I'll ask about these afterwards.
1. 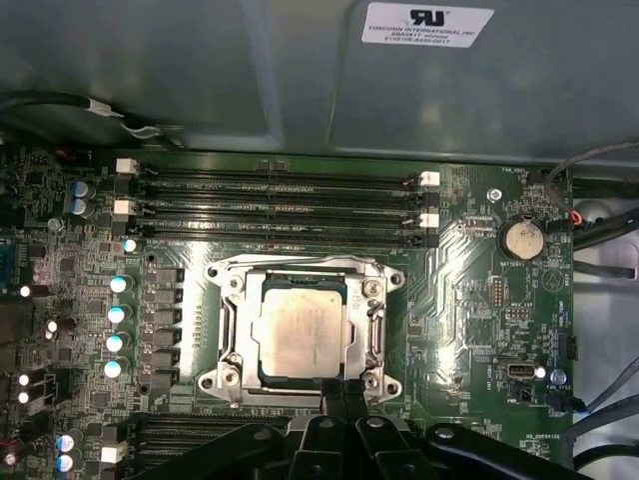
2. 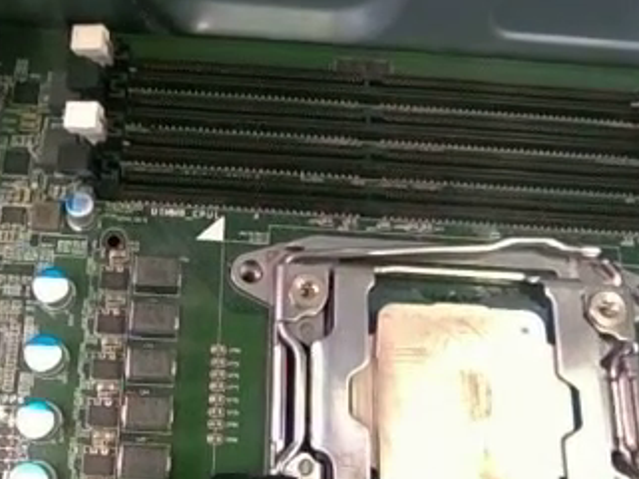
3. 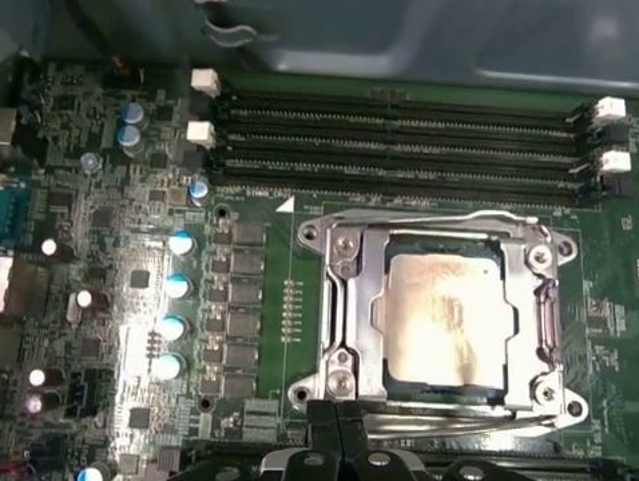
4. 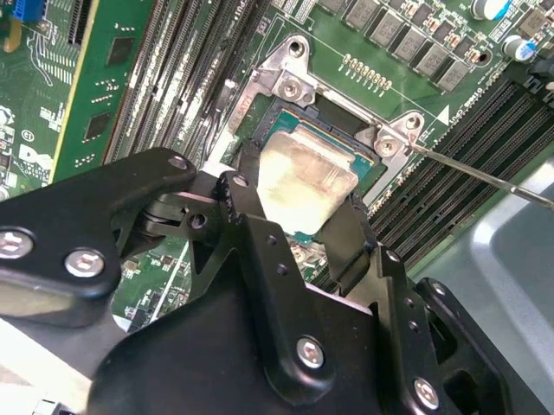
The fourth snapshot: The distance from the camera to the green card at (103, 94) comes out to 4.6 inches.
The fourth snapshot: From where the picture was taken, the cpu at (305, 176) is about 5.6 inches away.
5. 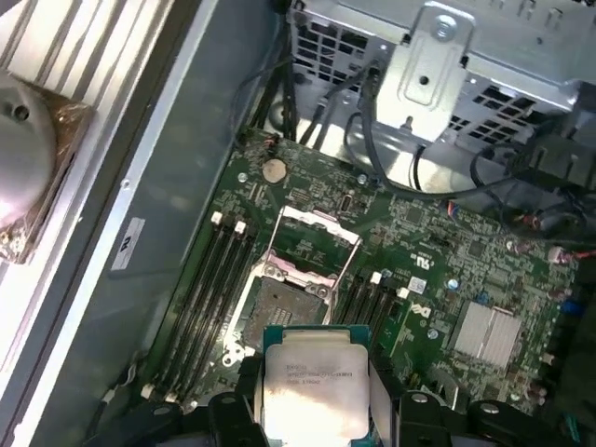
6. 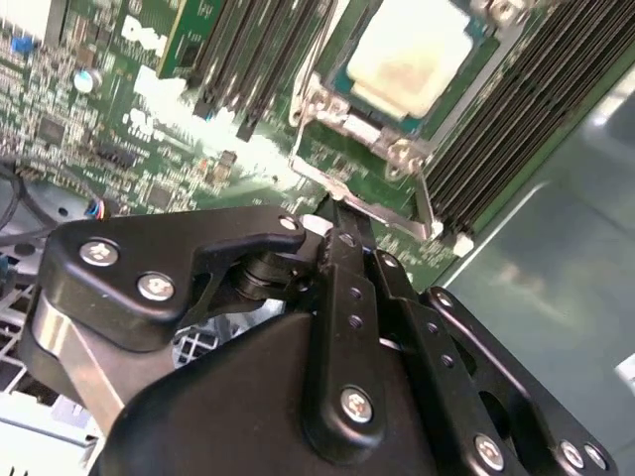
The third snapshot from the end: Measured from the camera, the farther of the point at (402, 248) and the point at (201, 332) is the point at (402, 248).
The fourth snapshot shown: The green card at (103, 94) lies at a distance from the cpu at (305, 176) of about 3.2 inches.
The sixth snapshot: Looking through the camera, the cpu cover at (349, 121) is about 7.1 inches away.
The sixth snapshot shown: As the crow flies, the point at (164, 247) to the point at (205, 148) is 5.0 inches.
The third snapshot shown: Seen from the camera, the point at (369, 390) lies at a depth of 6.9 inches.
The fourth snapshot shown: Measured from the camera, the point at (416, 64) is 4.9 inches away.
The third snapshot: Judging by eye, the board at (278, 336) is 7.2 inches from the camera.
